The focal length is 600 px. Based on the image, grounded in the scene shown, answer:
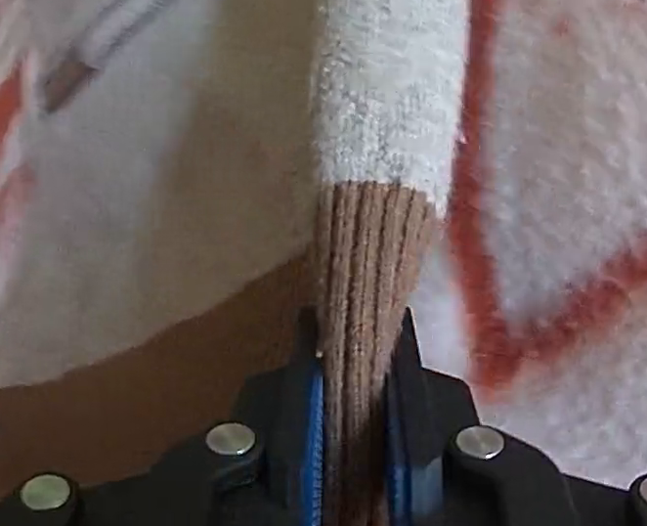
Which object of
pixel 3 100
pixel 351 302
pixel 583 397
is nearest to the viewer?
pixel 351 302

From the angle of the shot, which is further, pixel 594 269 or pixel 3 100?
pixel 3 100

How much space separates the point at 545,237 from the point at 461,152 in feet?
0.14

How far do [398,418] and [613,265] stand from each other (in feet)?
0.28

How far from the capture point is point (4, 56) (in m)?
0.70

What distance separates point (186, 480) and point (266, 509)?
11mm

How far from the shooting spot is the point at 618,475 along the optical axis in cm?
13.4

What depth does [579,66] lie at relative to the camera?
16.0 cm

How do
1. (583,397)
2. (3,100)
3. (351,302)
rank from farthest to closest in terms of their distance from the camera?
(3,100)
(583,397)
(351,302)

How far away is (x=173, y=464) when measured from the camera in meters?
0.08

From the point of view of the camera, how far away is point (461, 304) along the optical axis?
0.575 ft

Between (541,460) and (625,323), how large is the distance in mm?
80

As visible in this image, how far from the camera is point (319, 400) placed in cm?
9.8

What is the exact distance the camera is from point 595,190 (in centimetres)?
15.1

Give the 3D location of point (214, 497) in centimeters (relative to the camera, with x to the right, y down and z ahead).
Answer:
(-1.4, 3.1, 7.5)

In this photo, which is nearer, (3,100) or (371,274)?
(371,274)

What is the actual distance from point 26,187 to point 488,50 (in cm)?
50.6

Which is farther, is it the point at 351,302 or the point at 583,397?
the point at 583,397

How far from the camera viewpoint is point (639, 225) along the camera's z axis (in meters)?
0.14

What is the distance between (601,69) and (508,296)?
0.07 metres

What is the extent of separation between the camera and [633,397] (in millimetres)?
135

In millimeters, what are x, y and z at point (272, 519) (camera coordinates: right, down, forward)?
(-7, 34, 75)

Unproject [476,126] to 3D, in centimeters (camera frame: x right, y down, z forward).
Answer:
(4.9, -4.3, 18.3)
